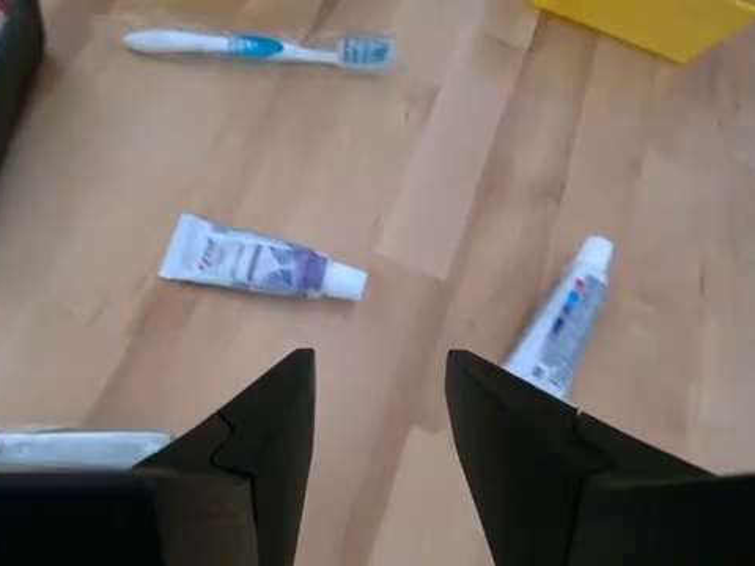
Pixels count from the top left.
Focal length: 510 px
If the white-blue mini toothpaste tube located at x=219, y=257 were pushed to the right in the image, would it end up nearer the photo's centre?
yes

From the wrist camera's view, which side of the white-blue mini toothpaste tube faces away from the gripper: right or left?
left

